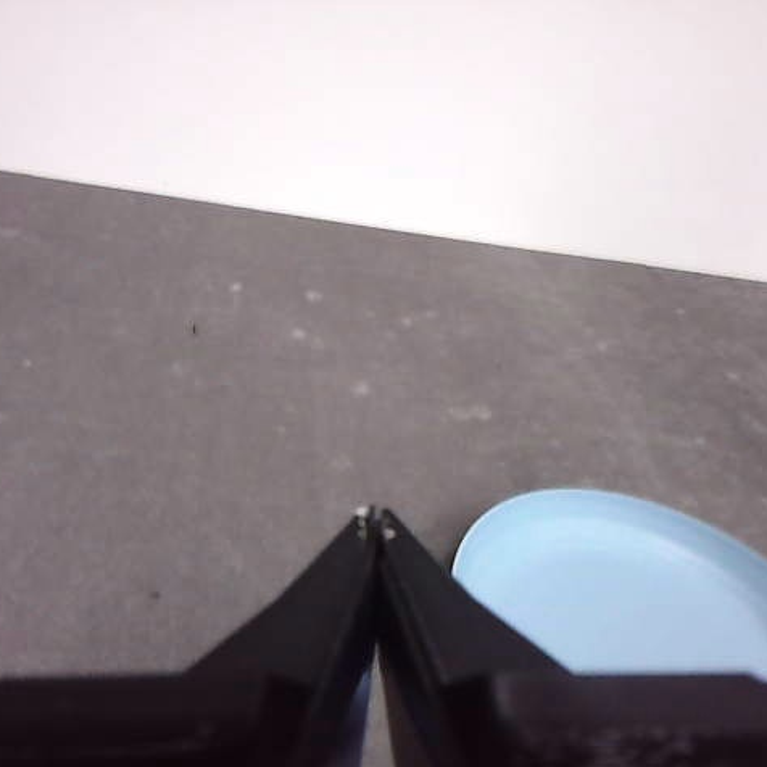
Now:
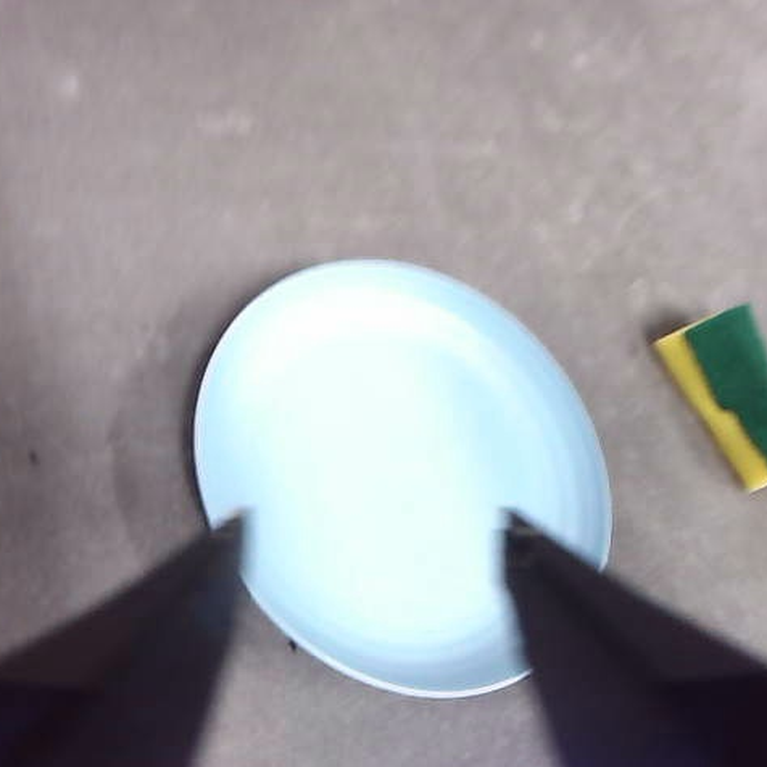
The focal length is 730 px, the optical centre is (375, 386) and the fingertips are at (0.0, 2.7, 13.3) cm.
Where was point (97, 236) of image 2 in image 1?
[375, 471]
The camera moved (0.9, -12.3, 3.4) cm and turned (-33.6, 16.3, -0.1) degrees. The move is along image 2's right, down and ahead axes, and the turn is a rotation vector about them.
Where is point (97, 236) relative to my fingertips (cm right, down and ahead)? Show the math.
Match in image 1: (375, 471)
Lens distortion: small
With the camera's turn undone = (375, 471) rotated by (33.6, -16.3, 0.1) degrees = (142, 4)
Disparity in y = 4 - 236 = -232 px
Pixels from centre = 4 - 386 = -382 px
Depth = (focal length * move down - pixels from centre * move ahead) / disparity = (730 * (-12.3) - (-382) * 3.4) / (-232) = (-8979 - (-1298.8)) / (-232) = -7680.2 / (-232) = 33.1 cm
Right of the camera = (x - centre x) * depth / focal length = (97 - 375) * 33.1 / 730 = -12.6 cm
Down from the camera = (y - centre y) * depth / focal length = (236 - 386) * 33.1 / 730 = -6.8 cm
Offset = (right, down, depth) - fingertips = (-12.6, -6.8, 33.1) - (0.0, 2.7, 13.3) = (-12.6, -9.5, 19.8) cm
Would the fingertips close on that exact spot? no
